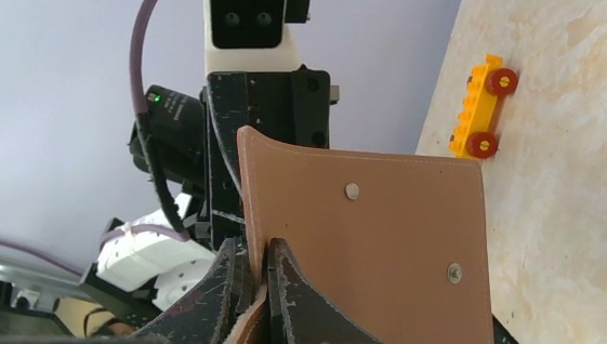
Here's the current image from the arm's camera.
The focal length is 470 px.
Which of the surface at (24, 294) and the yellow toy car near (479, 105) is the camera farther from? The surface at (24, 294).
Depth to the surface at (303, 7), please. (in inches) Approximately 10.4 in.
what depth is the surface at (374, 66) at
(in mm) Approximately 768 mm.
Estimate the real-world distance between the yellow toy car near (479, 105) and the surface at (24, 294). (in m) Approximately 0.801 m.
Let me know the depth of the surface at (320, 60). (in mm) Approximately 764 mm.
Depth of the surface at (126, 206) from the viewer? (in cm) Approximately 79.9 cm.
